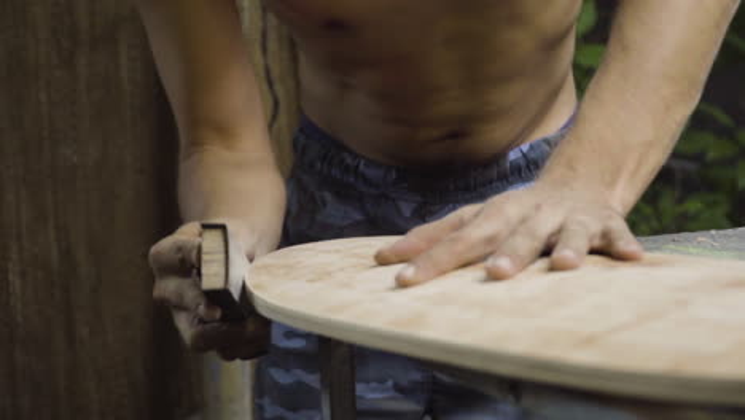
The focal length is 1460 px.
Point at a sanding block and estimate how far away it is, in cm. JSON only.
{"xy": [223, 274], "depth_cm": 108.6}
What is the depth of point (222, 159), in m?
1.526
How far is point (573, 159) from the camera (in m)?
1.201
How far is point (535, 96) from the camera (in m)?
1.518
